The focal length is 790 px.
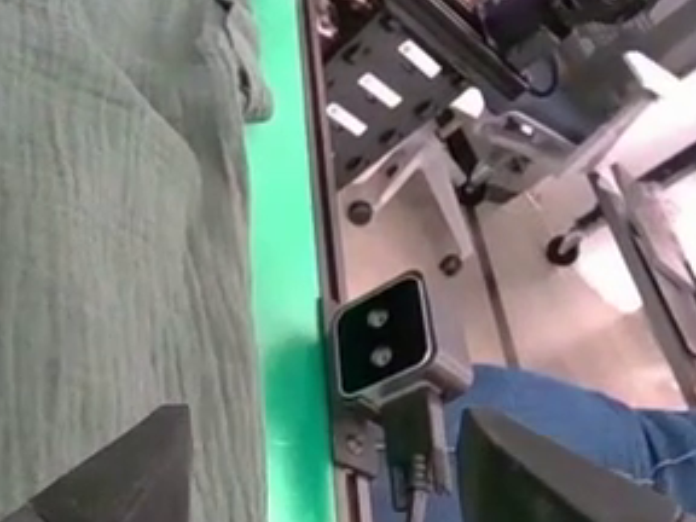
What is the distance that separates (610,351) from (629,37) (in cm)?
133.1

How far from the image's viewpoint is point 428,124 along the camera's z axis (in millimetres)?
769

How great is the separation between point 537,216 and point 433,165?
27.68 inches

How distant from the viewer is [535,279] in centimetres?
285.1

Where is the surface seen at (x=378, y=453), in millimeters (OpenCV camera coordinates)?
(11, 77, 313)

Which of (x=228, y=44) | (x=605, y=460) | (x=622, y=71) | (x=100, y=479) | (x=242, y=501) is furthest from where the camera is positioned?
(x=622, y=71)

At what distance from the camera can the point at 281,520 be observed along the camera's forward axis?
10.31 inches

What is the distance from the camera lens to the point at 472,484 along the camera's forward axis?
98 millimetres

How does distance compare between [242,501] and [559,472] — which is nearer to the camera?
[559,472]

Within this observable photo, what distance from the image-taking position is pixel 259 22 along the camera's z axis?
1.489 ft

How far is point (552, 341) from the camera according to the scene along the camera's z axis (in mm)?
2675

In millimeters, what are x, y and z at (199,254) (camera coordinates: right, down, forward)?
(-55, -2, 283)

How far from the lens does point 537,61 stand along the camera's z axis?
2.409ft

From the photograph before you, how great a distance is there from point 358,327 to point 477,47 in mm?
453

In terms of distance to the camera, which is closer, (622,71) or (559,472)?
(559,472)

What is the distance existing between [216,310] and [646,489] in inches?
8.08

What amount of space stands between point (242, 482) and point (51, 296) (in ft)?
0.27

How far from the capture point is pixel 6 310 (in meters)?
0.21

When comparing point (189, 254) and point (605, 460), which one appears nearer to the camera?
point (189, 254)

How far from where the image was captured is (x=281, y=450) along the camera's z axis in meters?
0.28

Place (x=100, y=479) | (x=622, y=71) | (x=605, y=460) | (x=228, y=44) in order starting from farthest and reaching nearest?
(x=622, y=71), (x=605, y=460), (x=228, y=44), (x=100, y=479)

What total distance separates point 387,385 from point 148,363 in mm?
99

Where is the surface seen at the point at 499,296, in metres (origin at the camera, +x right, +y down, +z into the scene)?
(0.464, 0.115, 2.571)
